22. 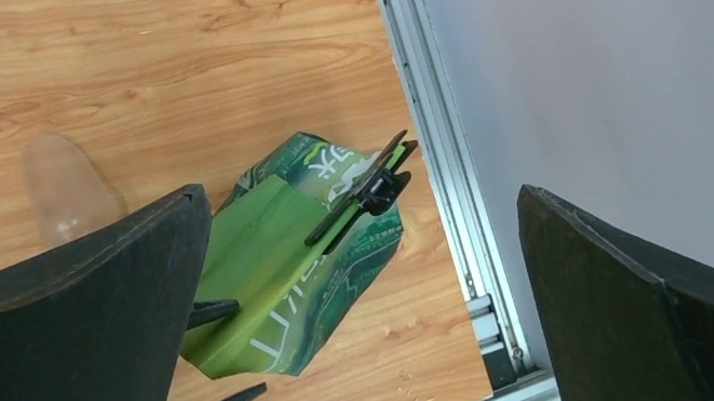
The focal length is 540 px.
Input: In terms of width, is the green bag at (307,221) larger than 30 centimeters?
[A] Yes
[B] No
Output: B
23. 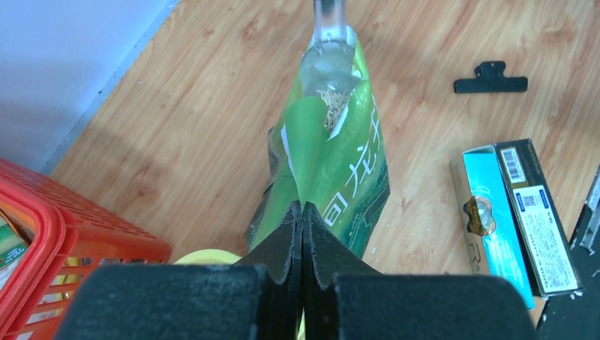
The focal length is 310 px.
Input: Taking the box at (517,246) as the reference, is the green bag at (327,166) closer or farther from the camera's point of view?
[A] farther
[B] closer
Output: B
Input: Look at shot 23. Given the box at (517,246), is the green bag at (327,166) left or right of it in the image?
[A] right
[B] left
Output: B
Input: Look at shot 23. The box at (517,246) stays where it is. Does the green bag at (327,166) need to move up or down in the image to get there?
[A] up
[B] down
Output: B
